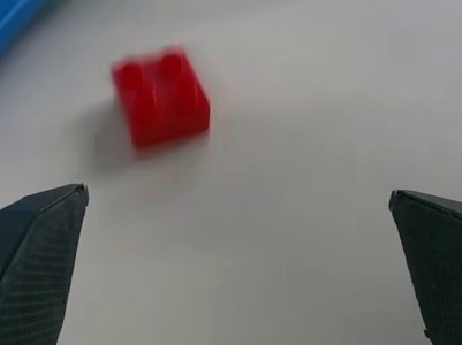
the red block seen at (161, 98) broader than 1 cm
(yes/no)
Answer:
yes
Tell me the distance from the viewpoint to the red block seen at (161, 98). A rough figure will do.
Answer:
18 cm
